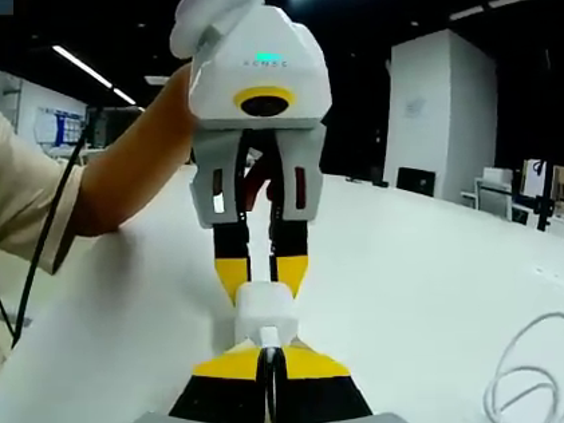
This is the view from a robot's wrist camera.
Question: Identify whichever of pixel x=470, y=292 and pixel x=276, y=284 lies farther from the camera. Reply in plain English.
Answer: Farther: pixel x=470, y=292

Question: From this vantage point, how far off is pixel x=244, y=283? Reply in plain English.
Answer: 17.6cm from the camera.

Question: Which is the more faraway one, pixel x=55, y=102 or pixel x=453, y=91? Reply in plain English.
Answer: Pixel x=55, y=102, by depth.

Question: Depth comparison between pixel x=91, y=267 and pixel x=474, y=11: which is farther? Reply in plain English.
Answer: Pixel x=474, y=11 sits farther back.

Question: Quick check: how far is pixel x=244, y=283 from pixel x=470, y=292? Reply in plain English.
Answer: ~25.0cm

